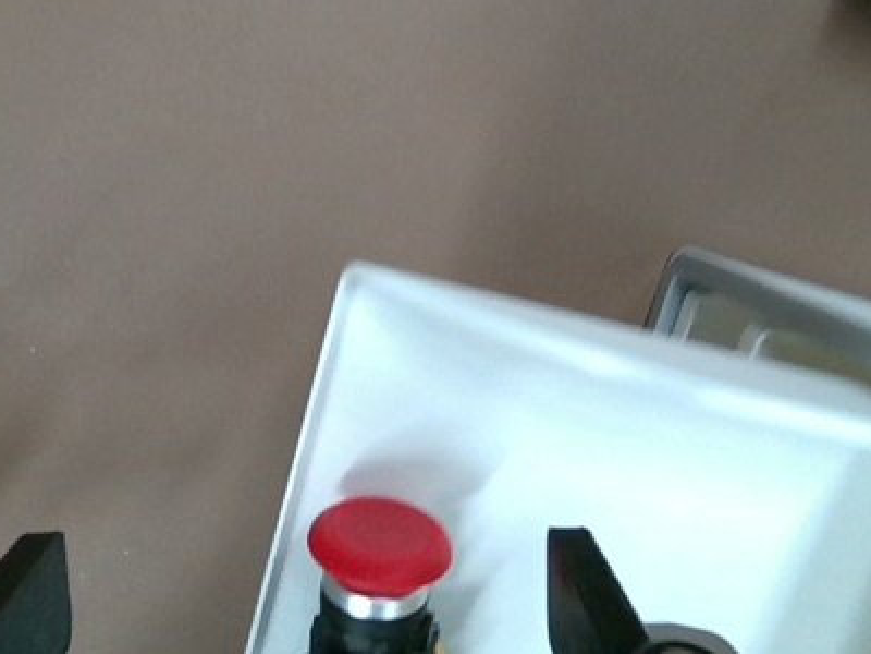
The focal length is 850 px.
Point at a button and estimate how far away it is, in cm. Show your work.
Pixel: (375, 583)
Endpoints: (310, 547), (451, 547)
Span in the image = 451 - 310 = 141 px
Actual span ≈ 3.7 cm
Depth = focal length * actual span / span in the image = 850 * 3.7 / 141 = 22.3 cm
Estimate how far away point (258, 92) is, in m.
0.36
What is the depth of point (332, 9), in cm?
35.9
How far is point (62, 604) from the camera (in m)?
0.15
